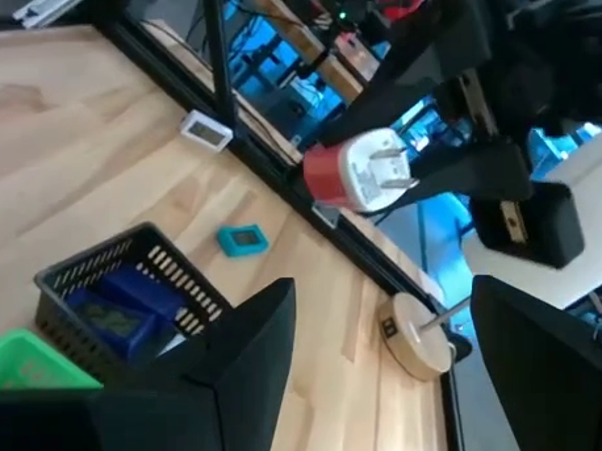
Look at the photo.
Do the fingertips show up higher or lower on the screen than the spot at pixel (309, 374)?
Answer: Higher
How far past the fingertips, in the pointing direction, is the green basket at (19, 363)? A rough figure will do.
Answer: 4 in
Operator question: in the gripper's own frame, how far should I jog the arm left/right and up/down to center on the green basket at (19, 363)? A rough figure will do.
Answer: Left by 8 in, down by 4 in
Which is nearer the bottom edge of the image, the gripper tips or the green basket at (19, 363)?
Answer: The green basket at (19, 363)
